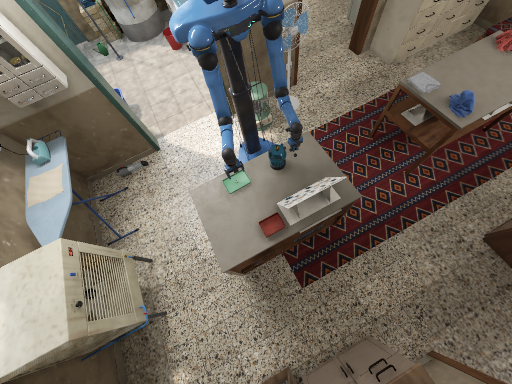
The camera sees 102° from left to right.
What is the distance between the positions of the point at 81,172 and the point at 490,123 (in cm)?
490.0

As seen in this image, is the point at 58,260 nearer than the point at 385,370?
No

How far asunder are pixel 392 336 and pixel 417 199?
53.34 inches

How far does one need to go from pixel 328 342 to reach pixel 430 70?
259.7 centimetres

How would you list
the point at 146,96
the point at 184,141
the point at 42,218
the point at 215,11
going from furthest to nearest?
the point at 146,96, the point at 184,141, the point at 42,218, the point at 215,11

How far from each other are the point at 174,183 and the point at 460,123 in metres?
2.88

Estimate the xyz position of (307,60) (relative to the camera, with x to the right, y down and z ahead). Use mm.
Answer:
(815, -2082, 3308)

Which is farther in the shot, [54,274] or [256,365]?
[256,365]

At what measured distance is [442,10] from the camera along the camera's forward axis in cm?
259.6

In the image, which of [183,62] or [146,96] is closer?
[146,96]

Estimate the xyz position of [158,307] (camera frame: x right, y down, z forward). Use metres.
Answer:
(-0.982, 1.164, 2.105)

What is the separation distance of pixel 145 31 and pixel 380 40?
4.07 m

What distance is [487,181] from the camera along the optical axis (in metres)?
2.22

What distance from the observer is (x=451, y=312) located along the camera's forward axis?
5.935 ft

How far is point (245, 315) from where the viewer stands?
1.99 m

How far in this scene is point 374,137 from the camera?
8.510ft

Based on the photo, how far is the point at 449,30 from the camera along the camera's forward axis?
298.8cm

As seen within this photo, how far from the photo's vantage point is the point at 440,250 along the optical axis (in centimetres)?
201.1

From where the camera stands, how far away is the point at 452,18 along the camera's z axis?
2.81 meters

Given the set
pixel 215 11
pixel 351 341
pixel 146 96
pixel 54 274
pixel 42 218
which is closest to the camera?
pixel 215 11

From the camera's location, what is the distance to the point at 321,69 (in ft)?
10.46

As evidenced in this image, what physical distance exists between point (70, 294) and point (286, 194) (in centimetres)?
148.6

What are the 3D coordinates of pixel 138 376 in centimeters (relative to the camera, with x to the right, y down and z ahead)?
(-106.4, 167.0, 189.1)
